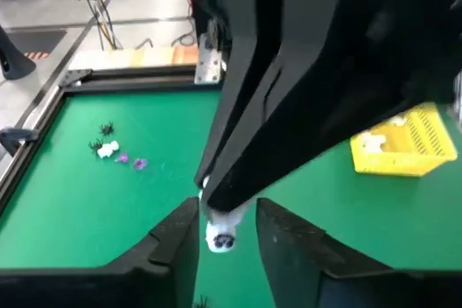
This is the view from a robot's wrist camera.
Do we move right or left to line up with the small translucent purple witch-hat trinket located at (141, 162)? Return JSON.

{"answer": "left"}

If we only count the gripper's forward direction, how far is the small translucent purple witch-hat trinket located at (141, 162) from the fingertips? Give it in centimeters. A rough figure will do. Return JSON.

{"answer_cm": 34}

